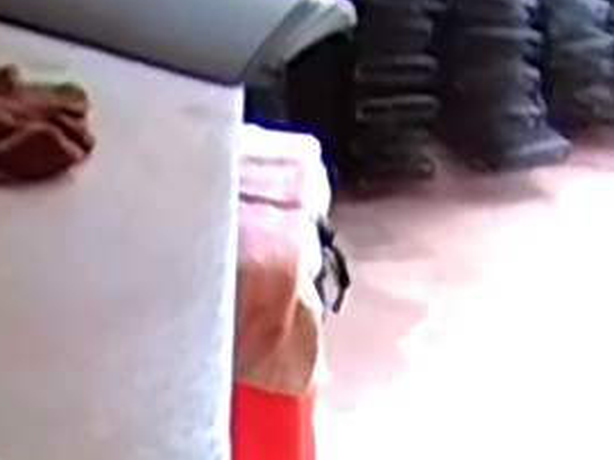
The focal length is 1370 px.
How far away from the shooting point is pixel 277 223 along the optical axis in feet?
3.721

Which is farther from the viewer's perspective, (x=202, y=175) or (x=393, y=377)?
(x=393, y=377)

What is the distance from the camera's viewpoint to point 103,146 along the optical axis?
38.65 inches

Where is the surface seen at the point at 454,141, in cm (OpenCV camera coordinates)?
(20.7, -12.4, 192.7)

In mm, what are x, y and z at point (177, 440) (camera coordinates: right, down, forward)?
(-67, 109, 715)

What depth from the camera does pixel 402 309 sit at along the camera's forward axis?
5.545ft

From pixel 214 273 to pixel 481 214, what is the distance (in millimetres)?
1093

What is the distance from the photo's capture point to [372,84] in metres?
1.823

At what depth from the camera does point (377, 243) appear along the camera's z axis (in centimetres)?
191.0

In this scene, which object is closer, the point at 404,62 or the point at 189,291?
the point at 189,291

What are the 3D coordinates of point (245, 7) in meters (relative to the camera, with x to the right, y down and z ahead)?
(-0.050, -0.183, 1.158)

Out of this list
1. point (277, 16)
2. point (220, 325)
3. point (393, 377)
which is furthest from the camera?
point (393, 377)

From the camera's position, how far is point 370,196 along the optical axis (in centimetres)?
191.9

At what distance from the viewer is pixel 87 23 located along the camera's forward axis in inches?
48.06

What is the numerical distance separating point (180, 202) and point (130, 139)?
9.1 cm

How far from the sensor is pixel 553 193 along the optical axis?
1.993 m

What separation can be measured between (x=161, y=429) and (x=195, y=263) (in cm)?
16.0

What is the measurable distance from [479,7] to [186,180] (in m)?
0.911

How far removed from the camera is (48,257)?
876 millimetres

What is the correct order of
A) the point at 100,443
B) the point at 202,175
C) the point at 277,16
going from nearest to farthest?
the point at 100,443 → the point at 202,175 → the point at 277,16

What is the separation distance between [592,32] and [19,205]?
47.71 inches

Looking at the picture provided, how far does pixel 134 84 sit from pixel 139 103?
0.095 ft

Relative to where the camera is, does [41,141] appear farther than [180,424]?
Yes
